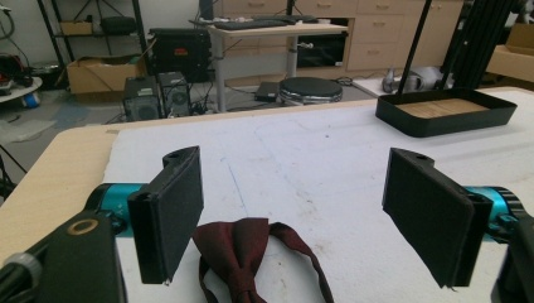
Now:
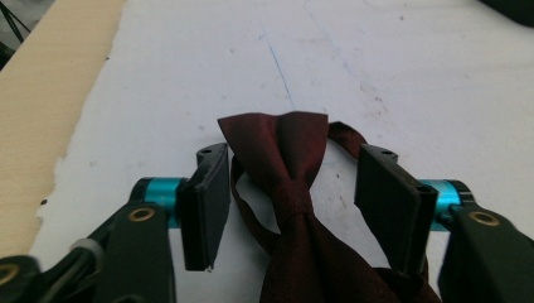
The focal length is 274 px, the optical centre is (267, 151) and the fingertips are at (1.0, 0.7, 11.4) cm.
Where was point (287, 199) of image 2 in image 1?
[237, 282]
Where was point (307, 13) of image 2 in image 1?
[257, 137]
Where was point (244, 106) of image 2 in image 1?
[210, 216]
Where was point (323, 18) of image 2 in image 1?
[269, 140]
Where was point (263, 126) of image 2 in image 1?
[222, 232]
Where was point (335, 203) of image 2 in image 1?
[278, 285]
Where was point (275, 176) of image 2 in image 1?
[229, 267]
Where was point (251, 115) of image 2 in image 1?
[213, 224]
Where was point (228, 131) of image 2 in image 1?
[197, 238]
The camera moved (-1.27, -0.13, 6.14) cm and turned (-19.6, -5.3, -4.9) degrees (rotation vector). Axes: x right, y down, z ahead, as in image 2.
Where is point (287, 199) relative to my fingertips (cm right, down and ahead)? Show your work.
In image 1: (237, 282)
Lens distortion: small
With the camera's turn undone = (237, 282) rotated by (19.6, 5.3, 4.9) degrees = (258, 178)
Parallax in x = 258 - 287 = -29 px
Pixels from centre = 258 - 267 = -9 px
Depth = (focal length * move right - pixels from centre * move ahead) / parallax = (274 * (-1.27) - (-9) * 6.14) / (-29) = (-347.98 - (-55.26)) / (-29) = -292.72 / (-29) = 10.1 cm
Right of the camera = (x - centre x) * depth / focal length = (287 - 267) * 10.1 / 274 = 0.7 cm
Down from the camera = (y - centre y) * depth / focal length = (199 - 151) * 10.1 / 274 = 1.8 cm
Offset = (right, down, depth) - fingertips = (0.7, 1.8, 10.1) - (1.0, 0.7, 11.4) = (-0.3, 1.1, -1.3) cm
If I closed now, would that point be between the fingertips? yes
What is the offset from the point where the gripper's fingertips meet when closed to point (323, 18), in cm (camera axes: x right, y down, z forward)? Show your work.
In image 1: (269, 140)
Lens distortion: small
With the camera's turn undone = (269, 140) rotated by (19.6, 5.3, 4.9) degrees = (301, 42)
Parallax in y = 42 - 18 = 24 px
Pixels from centre = 42 - 151 = -109 px
Depth = (focal length * move down - pixels from centre * move ahead) / parallax = (274 * (-0.13) - (-109) * 6.14) / 24 = (-35.62 - (-669.26)) / 24 = 633.64 / 24 = 26.4 cm
Right of the camera = (x - centre x) * depth / focal length = (323 - 267) * 26.4 / 274 = 5.4 cm
Down from the camera = (y - centre y) * depth / focal length = (18 - 151) * 26.4 / 274 = -12.8 cm
Offset = (right, down, depth) - fingertips = (5.4, -12.8, 26.4) - (1.0, 0.7, 11.4) = (4.4, -13.5, 15.0) cm
If I closed now, would that point be between the fingertips? no
